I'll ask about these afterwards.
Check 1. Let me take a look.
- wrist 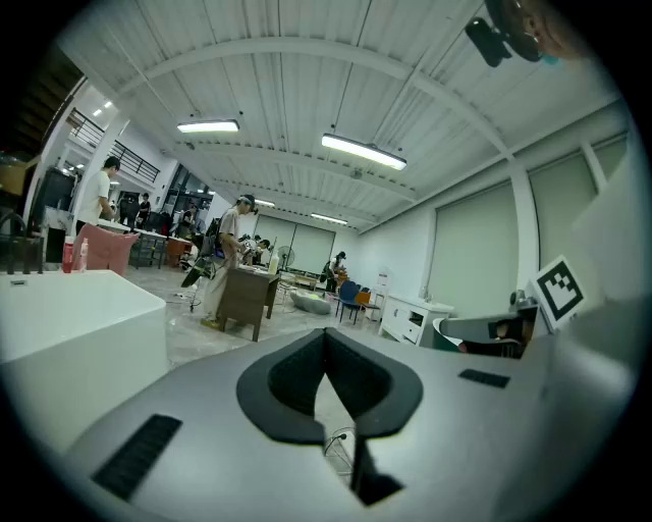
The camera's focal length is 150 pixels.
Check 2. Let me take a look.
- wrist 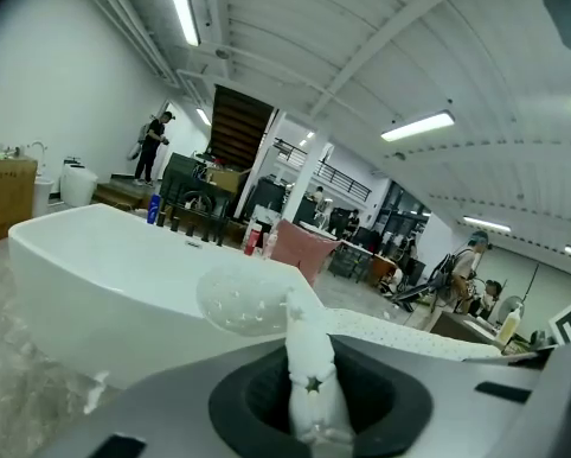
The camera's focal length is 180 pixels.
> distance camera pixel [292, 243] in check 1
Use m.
4.82
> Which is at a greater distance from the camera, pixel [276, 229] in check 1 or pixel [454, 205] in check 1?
pixel [276, 229] in check 1
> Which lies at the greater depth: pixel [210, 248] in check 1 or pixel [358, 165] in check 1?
pixel [358, 165] in check 1
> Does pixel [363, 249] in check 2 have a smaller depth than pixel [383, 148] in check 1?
No
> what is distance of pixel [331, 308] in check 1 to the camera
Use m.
3.52
